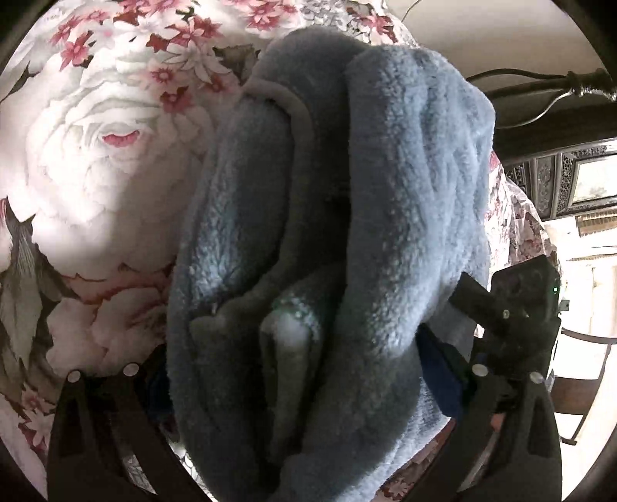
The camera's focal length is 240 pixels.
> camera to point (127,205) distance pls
The camera is 0.061 m from point (127,205).
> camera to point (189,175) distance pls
The camera is 0.074 m from point (189,175).
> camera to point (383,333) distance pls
The camera is 0.056 m from point (383,333).
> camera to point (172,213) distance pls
The camera is 0.072 m from point (172,213).
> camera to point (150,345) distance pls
The camera is 0.068 m from point (150,345).
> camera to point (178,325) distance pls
The camera is 0.058 m from point (178,325).
